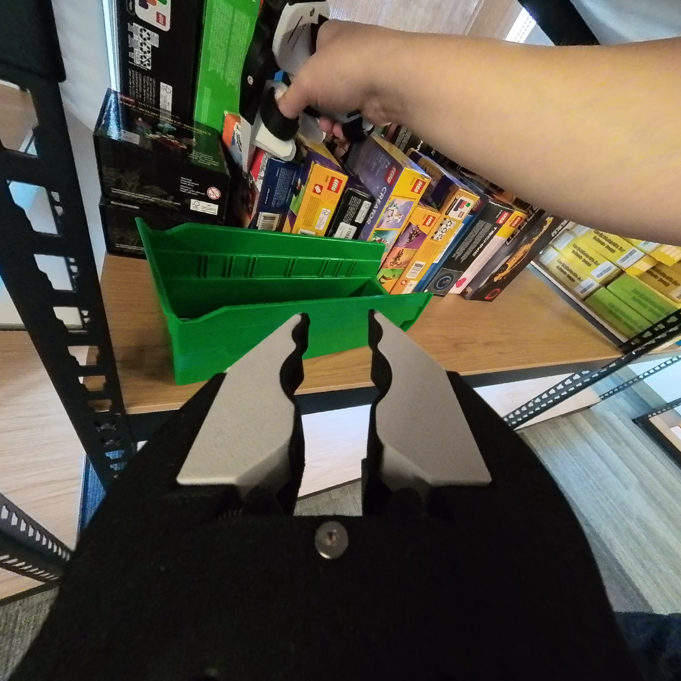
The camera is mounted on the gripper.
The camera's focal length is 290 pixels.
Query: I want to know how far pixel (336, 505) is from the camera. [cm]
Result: Estimated at 88.1 cm.
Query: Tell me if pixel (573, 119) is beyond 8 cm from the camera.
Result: Yes
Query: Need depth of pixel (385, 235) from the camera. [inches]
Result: Roughly 15.4 in.
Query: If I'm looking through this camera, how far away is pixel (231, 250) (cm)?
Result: Somewhere near 27.2 cm.
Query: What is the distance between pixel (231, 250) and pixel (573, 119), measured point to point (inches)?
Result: Around 10.2 in, point to point.
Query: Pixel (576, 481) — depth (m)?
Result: The depth is 1.411 m.
